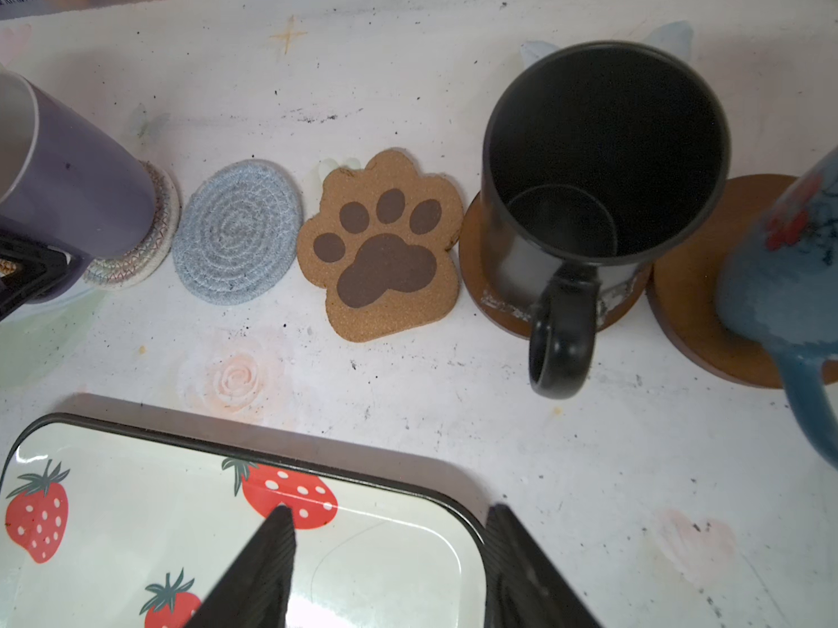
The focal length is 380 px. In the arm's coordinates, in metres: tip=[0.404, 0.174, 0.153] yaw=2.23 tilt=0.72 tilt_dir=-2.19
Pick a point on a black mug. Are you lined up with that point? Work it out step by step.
Black mug: pixel (608, 135)
Going straight down, the gripper lands at: (443, 449)
Offset right in the image: about 0.087 m
Offset up in the image: about 0.138 m
Image right, in the arm's axes = (cos(yaw), sin(yaw)) = (cos(2.23), sin(2.23)) = (-0.612, 0.790)
Image up, in the arm's axes = (-sin(yaw), cos(yaw)) = (-0.790, -0.612)
Move = offset right * image right + offset up * image up = 0.087 * (-0.612, 0.790) + 0.138 * (-0.790, -0.612) = (-0.162, -0.016) m
Target = tip + move = (0.404, 0.174) + (-0.162, -0.016) = (0.242, 0.158) m
Length of the move = sqrt((-0.162)^2 + (-0.016)^2) = 0.163 m
Lined up (within 0.02 m)? 0.163 >= 0.02, so no
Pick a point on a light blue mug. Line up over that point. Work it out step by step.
Light blue mug: pixel (829, 280)
Going straight down, the gripper lands at: (443, 449)
Offset right in the image: about 0.136 m
Offset up in the image: about 0.063 m
Image right, in the arm's axes = (cos(yaw), sin(yaw)) = (cos(2.23), sin(2.23)) = (-0.612, 0.790)
Image up, in the arm's axes = (-sin(yaw), cos(yaw)) = (-0.790, -0.612)
Move = offset right * image right + offset up * image up = 0.136 * (-0.612, 0.790) + 0.063 * (-0.790, -0.612) = (-0.133, 0.069) m
Target = tip + move = (0.404, 0.174) + (-0.133, 0.069) = (0.271, 0.243) m
Length of the move = sqrt((-0.133)^2 + 0.069^2) = 0.150 m
Lined up before moving (within 0.02 m)? 0.150 >= 0.02, so no
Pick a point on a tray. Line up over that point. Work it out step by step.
Tray: pixel (143, 519)
Going straight down, the gripper lands at: (443, 449)
Offset right in the image: about -0.209 m
Offset up in the image: about -0.047 m
Image right, in the arm's axes = (cos(yaw), sin(yaw)) = (cos(2.23), sin(2.23)) = (-0.612, 0.790)
Image up, in the arm's axes = (-sin(yaw), cos(yaw)) = (-0.790, -0.612)
Move = offset right * image right + offset up * image up = -0.209 * (-0.612, 0.790) + (-0.047) * (-0.790, -0.612) = (0.165, -0.136) m
Target = tip + move = (0.404, 0.174) + (0.165, -0.136) = (0.569, 0.038) m
Length of the move = sqrt(0.165^2 + (-0.136)^2) = 0.214 m
Lined up before moving (within 0.02 m)? 0.214 >= 0.02, so no
